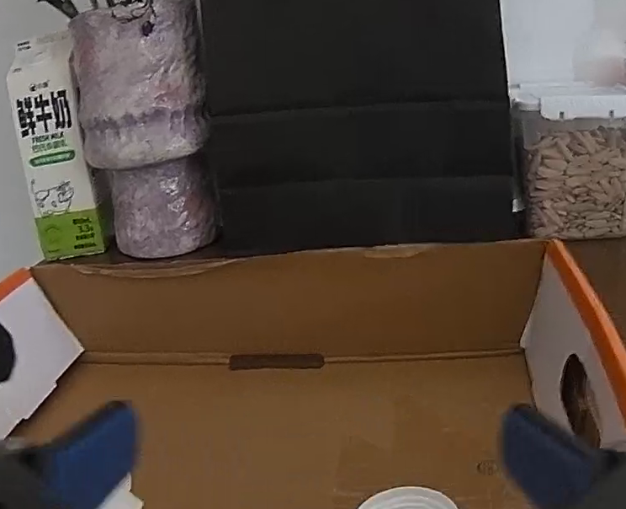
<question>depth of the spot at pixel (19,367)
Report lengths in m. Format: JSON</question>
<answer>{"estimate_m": 0.344}</answer>
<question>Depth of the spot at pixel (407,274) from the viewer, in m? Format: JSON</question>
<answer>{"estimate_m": 0.347}</answer>
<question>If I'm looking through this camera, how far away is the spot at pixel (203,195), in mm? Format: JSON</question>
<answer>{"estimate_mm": 608}</answer>
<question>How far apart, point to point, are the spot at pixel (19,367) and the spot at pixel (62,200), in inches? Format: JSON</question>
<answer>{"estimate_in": 12.1}</answer>
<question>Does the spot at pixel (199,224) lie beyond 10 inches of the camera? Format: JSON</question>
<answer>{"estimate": true}</answer>
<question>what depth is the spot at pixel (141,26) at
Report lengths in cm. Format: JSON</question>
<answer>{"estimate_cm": 51.3}</answer>
